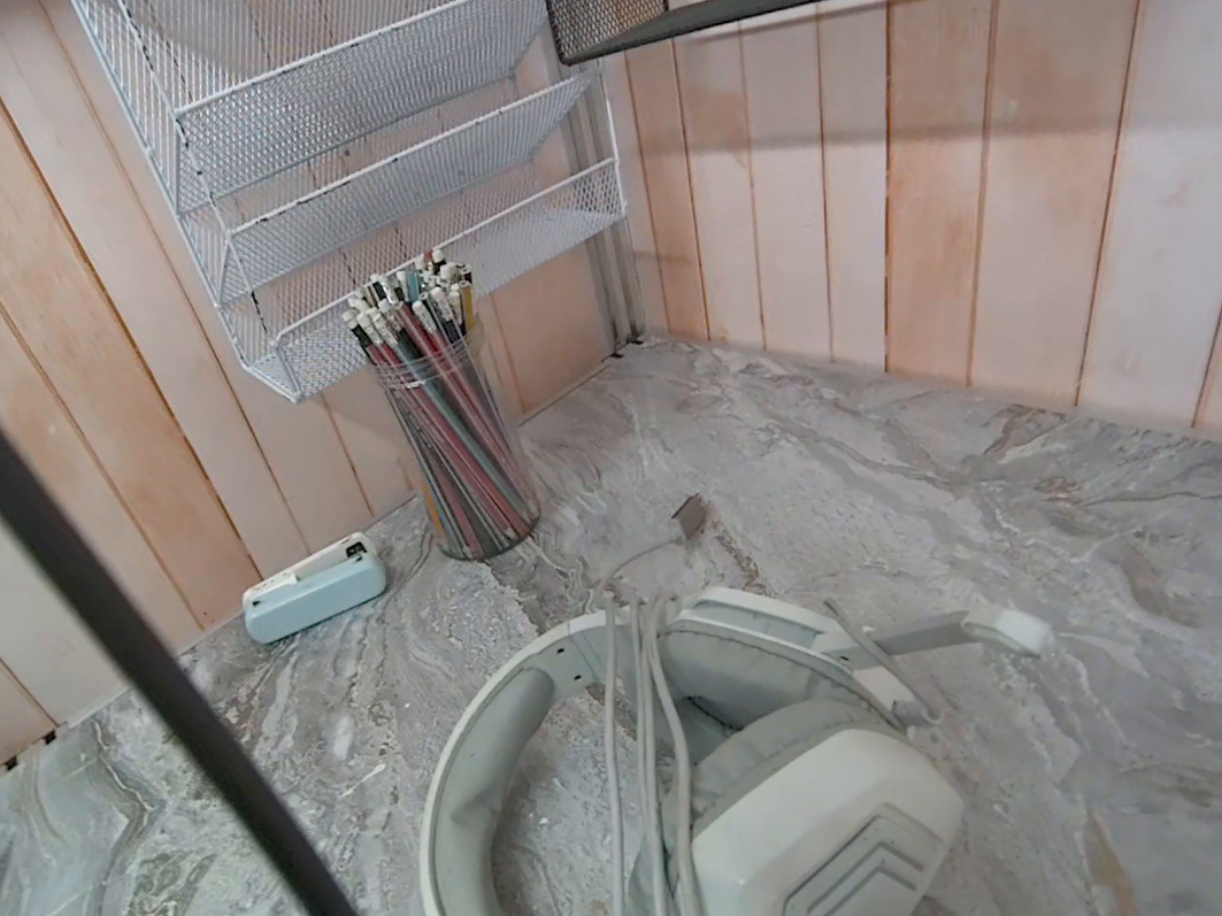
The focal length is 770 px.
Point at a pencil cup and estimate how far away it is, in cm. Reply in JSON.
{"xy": [476, 483], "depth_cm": 54.1}
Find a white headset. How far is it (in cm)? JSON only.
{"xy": [813, 838], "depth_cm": 22.8}
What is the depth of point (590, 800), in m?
0.38
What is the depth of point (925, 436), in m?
0.52
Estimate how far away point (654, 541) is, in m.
0.52
